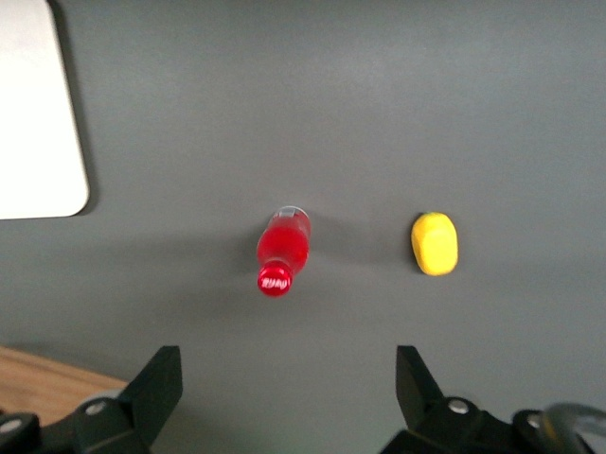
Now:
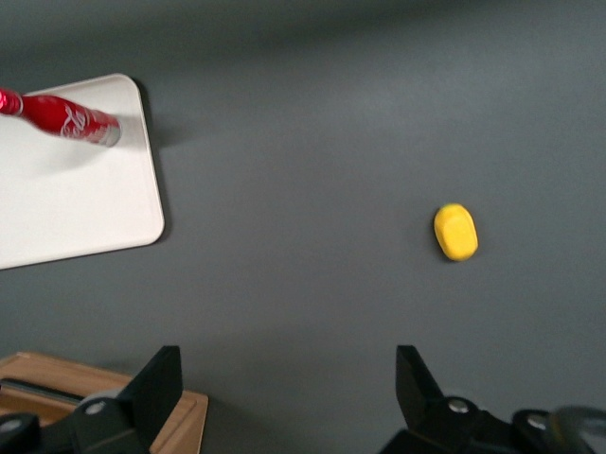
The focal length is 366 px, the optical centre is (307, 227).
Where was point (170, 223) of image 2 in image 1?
[97, 192]
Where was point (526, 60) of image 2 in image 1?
[556, 44]
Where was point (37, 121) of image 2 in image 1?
out of view
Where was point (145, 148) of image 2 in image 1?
[63, 97]
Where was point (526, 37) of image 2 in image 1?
[563, 14]
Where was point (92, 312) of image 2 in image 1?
out of view
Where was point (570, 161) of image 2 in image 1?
[576, 176]
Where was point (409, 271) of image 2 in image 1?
[376, 278]
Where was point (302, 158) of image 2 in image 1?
[266, 133]
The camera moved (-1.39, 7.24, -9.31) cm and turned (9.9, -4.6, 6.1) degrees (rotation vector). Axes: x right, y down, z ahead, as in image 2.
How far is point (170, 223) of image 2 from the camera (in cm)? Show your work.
Same point in image 1: (97, 192)
Lens distortion: small
Without the rotation = (97, 192) rotated by (-9.9, 4.6, -6.1) degrees = (135, 276)
Disparity in y = 276 − 223 = 53 px
Pixels from centre = 276 − 227 = 49 px
Depth = (focal length × move down − pixels from centre × move ahead) / disparity = (366 × 7.24 − 49 × (-9.31)) / 53 = (2649.84 − (-456.19)) / 53 = 3106.03 / 53 = 58.6 cm
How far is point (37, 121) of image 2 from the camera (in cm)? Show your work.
Same point in image 1: out of view, so can't triangulate
Estimated depth ≈ 43.8 cm
